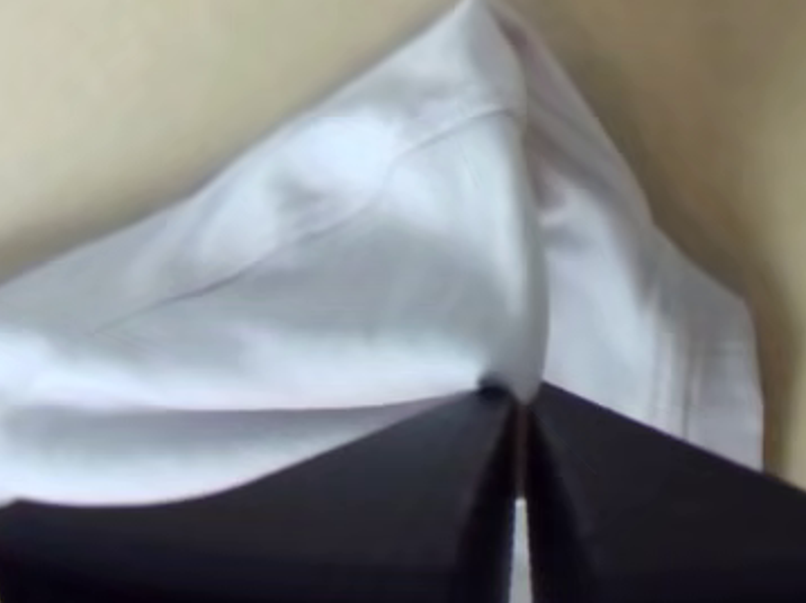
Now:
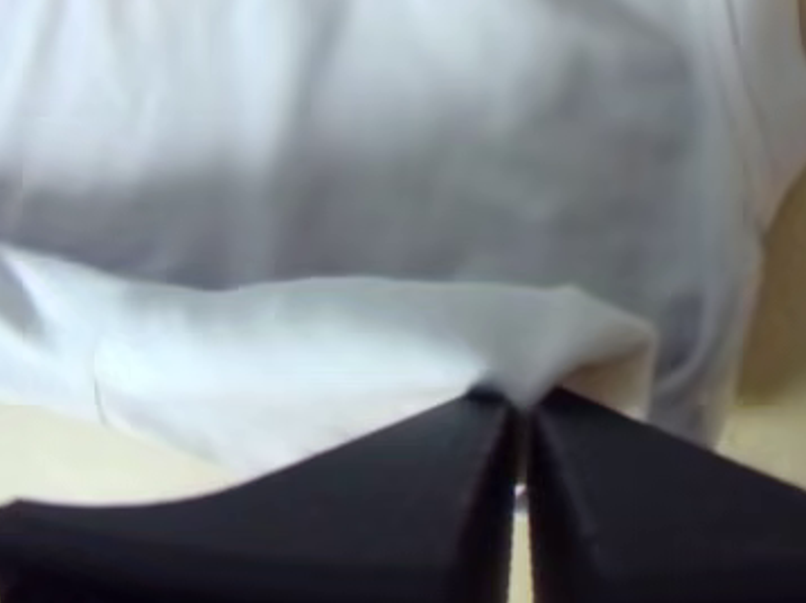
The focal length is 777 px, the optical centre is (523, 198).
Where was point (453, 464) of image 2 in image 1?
on the gripper
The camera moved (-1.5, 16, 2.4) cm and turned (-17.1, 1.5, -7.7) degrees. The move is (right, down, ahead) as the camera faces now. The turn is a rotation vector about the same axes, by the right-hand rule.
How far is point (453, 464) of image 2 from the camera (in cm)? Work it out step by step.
In image 1: it moves with the camera, so can't triangulate
Estimated depth ~ 6.8 cm
